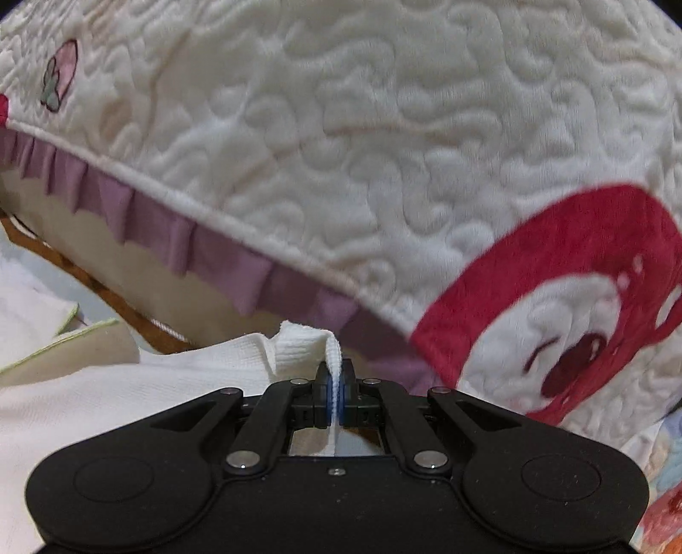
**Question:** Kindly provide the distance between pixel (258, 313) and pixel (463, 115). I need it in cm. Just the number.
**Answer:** 17.7

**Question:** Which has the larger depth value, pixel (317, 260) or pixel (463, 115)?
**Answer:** pixel (317, 260)

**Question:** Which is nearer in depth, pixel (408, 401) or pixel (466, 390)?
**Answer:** pixel (408, 401)

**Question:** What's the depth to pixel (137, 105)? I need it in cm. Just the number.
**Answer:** 15.2

